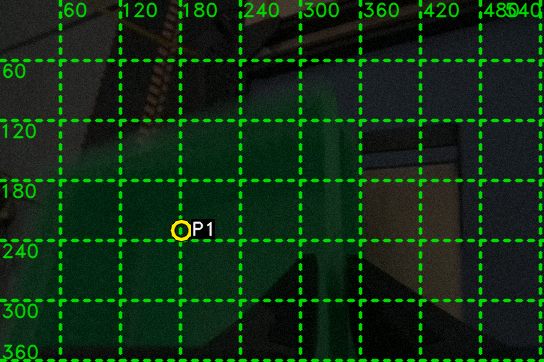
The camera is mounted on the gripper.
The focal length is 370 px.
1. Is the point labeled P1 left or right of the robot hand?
For the point labeled P1, it's left.
